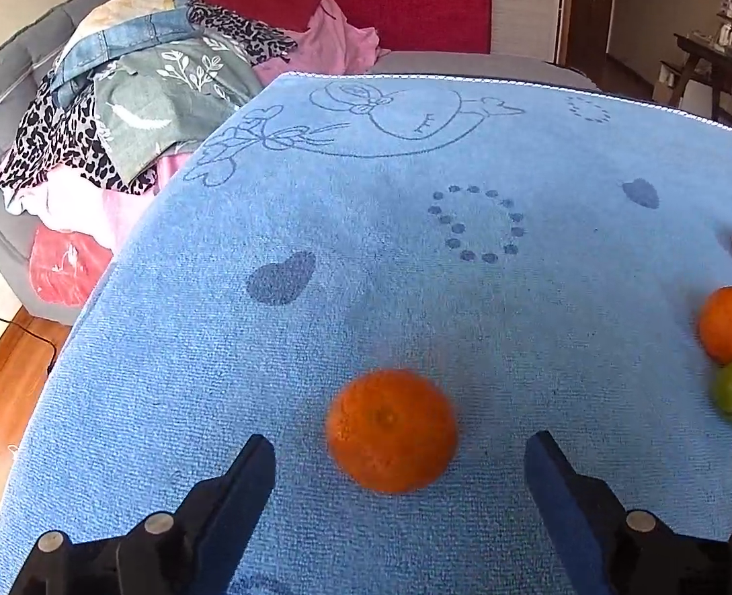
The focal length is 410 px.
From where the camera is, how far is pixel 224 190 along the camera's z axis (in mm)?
252

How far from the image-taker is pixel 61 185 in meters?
0.810

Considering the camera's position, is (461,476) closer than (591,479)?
No

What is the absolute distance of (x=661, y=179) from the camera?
246mm

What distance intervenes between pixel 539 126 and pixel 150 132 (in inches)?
28.16

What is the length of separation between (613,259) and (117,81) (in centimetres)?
95.7

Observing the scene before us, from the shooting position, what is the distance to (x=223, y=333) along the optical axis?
172mm

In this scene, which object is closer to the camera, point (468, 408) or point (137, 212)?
point (468, 408)

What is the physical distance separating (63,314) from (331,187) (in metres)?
1.322

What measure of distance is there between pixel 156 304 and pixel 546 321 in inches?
7.22

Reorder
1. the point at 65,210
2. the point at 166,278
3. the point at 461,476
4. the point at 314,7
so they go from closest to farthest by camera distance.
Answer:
the point at 461,476, the point at 166,278, the point at 65,210, the point at 314,7

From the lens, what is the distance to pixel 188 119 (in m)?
0.714

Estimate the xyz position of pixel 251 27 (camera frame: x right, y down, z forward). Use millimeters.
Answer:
(-352, -804, 1006)

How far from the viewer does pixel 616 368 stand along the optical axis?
147mm

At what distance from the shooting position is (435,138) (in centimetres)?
27.9

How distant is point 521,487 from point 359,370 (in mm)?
73

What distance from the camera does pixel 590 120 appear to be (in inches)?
12.69

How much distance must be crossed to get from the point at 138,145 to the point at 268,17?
92.9 centimetres

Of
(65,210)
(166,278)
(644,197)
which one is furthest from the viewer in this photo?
(65,210)

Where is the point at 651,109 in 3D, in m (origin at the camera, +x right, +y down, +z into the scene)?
(0.327, -0.232, 0.366)

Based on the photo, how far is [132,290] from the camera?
0.642 feet

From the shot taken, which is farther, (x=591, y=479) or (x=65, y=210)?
(x=65, y=210)

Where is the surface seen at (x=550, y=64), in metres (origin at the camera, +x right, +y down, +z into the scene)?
(0.931, -1.247, 1.768)
